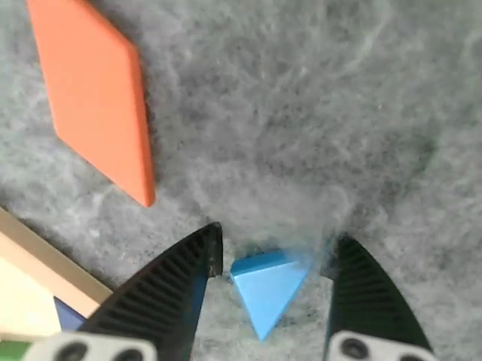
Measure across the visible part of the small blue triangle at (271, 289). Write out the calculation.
True span ≈ 2.5 cm
Opposite edges: (244, 302), (307, 274)
Span in the image = √((307 - 244)² + (302 - 274)²) = 69 px
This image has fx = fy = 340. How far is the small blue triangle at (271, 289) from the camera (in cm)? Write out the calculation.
Distance from the camera = focal length · true span / span in the image = 340 · 2.5 / 69 = 12.3 cm
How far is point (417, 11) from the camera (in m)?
0.091
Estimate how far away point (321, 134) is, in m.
0.105
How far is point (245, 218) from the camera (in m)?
0.119
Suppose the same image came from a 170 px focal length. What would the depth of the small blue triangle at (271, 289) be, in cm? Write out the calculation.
Distance from the camera = focal length · true span / span in the image = 170 · 2.5 / 69 = 6.2 cm
